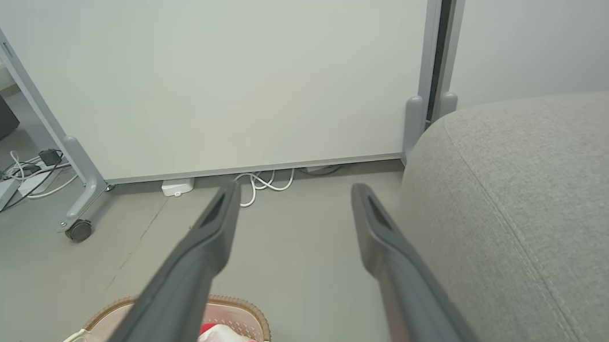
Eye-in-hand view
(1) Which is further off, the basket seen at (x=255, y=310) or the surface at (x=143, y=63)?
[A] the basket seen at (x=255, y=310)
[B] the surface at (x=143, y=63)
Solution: B
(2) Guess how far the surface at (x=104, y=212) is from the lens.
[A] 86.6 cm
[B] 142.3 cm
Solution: A
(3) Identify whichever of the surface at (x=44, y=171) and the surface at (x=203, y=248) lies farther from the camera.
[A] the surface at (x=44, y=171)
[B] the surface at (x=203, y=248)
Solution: A
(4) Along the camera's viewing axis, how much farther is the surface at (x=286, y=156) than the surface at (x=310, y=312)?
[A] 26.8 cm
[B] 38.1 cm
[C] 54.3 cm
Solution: A
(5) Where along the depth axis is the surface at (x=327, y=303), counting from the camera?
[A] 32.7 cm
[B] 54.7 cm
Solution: B
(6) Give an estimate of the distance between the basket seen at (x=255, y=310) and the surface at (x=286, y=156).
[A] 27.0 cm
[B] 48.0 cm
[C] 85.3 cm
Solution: B
